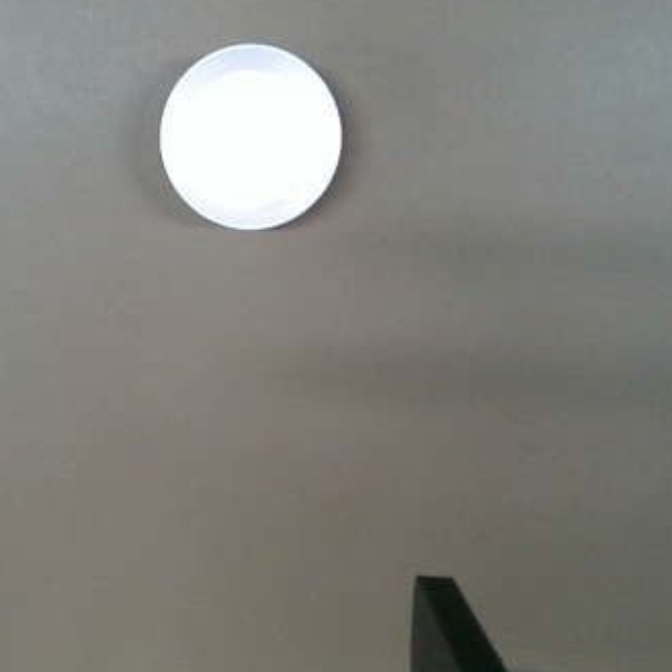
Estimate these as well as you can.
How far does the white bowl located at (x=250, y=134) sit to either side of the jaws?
right by 0.025 m
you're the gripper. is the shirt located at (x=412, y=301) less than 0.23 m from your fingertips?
no shirt in this image
